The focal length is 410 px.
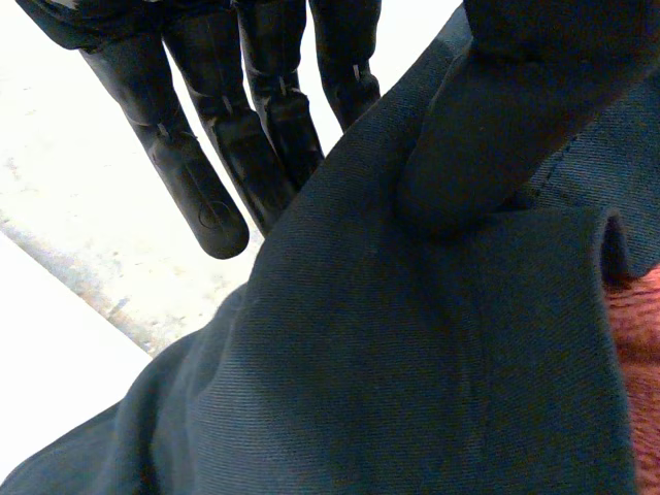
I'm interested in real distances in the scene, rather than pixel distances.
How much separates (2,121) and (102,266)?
0.552 ft

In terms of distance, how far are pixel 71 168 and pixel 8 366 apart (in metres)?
0.196

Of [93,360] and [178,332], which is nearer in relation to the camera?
[93,360]

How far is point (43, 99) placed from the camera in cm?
40.0

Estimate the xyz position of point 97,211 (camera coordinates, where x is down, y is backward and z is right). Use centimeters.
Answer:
(-4.1, -42.1, -24.5)

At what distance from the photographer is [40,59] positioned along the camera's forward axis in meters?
0.396

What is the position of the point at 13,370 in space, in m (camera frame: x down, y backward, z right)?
(0.103, -0.345, -0.273)

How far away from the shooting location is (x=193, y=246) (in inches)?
17.55

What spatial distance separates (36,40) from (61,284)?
9.47 inches

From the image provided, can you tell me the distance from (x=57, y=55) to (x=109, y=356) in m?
0.302

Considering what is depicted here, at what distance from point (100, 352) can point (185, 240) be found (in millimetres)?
138

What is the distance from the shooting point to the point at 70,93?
405mm

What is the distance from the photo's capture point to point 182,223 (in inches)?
17.34

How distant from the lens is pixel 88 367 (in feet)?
1.177

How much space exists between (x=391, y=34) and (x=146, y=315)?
424 mm

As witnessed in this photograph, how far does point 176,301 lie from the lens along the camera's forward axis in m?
0.448

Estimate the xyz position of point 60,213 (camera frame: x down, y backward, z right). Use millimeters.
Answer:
(-38, -414, -279)

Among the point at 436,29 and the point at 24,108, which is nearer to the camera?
the point at 24,108

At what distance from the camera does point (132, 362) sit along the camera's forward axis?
1.297ft

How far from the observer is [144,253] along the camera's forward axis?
17.14 inches
